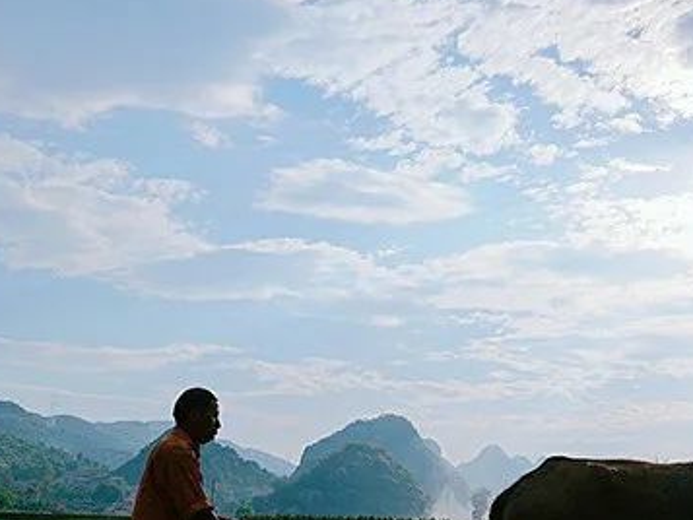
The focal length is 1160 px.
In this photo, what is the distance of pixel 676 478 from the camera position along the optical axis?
38.9 ft

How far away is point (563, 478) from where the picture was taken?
37.9 ft

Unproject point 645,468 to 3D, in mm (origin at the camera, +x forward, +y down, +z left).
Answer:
(11988, 2214, -3145)

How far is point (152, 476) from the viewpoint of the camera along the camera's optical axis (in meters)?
10.1

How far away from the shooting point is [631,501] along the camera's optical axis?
11.5 meters

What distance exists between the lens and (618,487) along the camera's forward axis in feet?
37.7

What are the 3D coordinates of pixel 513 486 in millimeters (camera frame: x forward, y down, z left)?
(12004, 2360, -1745)

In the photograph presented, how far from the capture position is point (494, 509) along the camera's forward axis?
11.8 metres

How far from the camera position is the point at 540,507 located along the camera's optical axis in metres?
11.3

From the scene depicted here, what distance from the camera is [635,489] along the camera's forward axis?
37.9 feet

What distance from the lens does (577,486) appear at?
11.5 m
